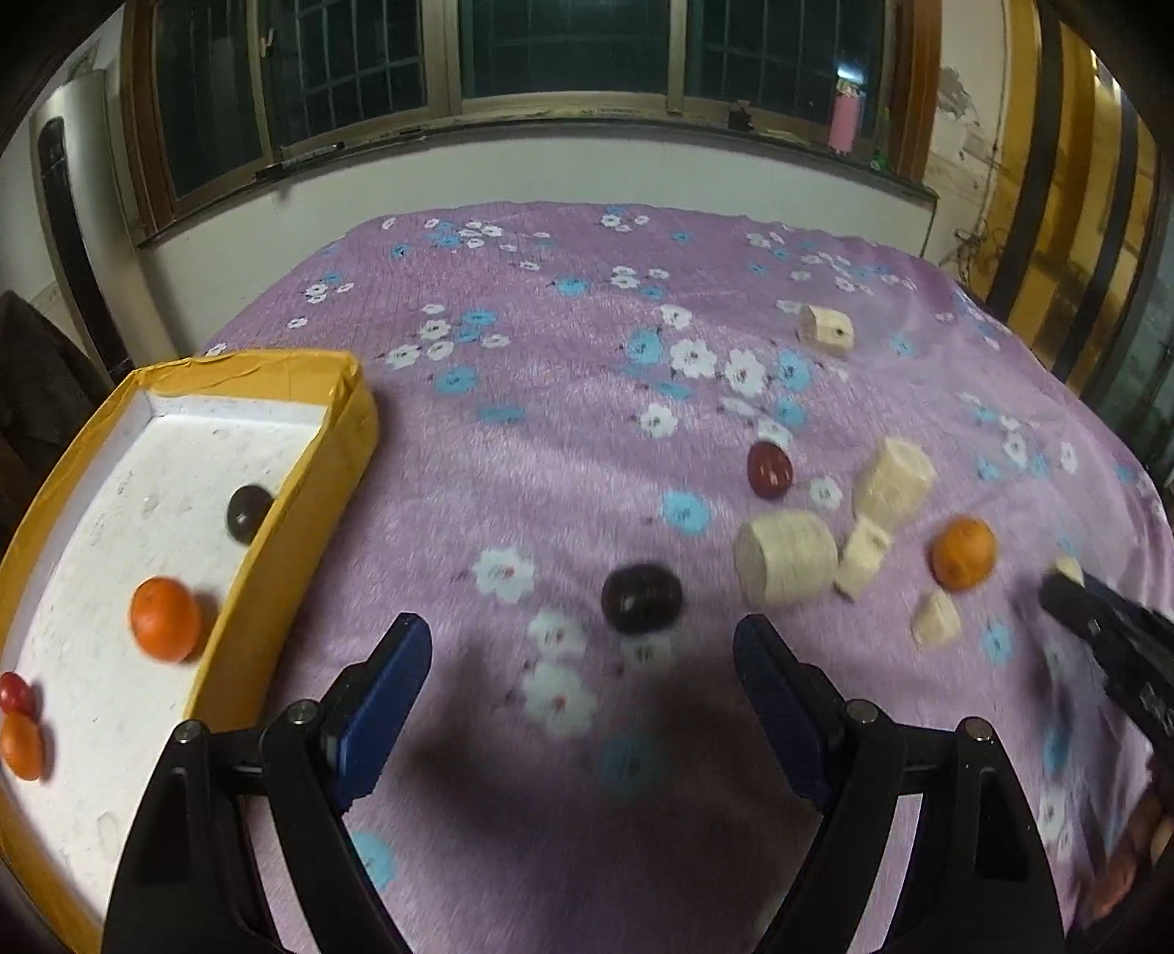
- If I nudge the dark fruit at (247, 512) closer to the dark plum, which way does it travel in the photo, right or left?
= right
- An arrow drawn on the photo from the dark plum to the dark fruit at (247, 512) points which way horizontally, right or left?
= left
